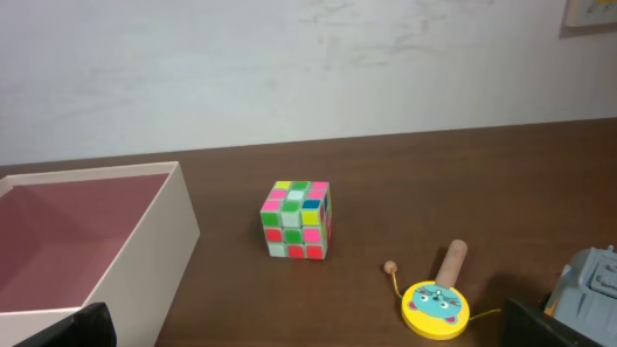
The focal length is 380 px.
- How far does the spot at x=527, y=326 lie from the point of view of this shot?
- The depth is 8.3 centimeters.
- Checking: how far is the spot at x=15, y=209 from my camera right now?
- It's roughly 39.1 centimeters from the lens.
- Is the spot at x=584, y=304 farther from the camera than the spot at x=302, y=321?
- no
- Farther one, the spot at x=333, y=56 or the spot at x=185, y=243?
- the spot at x=333, y=56
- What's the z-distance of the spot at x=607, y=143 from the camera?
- Close to 53.2 centimeters.
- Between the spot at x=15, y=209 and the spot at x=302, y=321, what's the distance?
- About 33.0 centimeters, straight-line.
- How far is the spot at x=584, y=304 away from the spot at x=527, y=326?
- The distance is about 17.1 centimeters.
